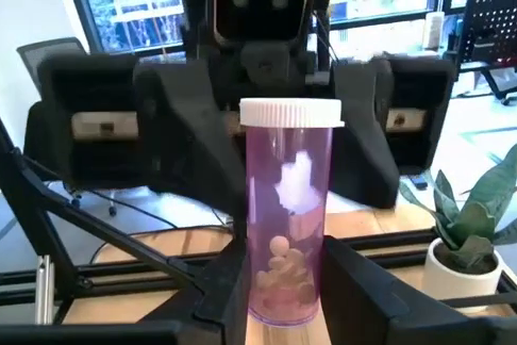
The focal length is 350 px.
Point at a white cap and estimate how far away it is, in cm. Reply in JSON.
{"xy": [265, 112], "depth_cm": 8.2}
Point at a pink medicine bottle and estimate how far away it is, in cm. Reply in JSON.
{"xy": [289, 124], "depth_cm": 8.1}
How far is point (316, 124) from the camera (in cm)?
8.2
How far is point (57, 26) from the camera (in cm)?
276.5
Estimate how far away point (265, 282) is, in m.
0.099
